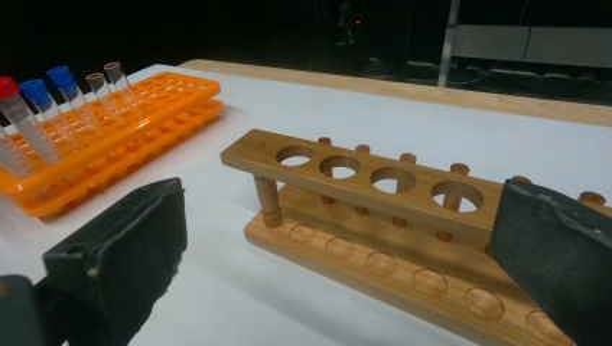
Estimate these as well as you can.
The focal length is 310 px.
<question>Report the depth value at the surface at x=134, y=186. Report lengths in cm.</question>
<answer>Maybe 32.1 centimeters.</answer>
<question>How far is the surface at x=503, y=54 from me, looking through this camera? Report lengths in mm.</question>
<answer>About 1430 millimeters from the camera.</answer>
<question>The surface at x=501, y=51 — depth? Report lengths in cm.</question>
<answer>142.4 centimeters, roughly.</answer>
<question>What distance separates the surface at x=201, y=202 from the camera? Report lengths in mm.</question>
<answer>Roughly 292 millimeters from the viewpoint.</answer>
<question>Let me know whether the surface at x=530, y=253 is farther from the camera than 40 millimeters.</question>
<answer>yes</answer>
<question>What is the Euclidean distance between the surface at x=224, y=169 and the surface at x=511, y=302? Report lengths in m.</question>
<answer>Estimated: 0.265 meters.</answer>
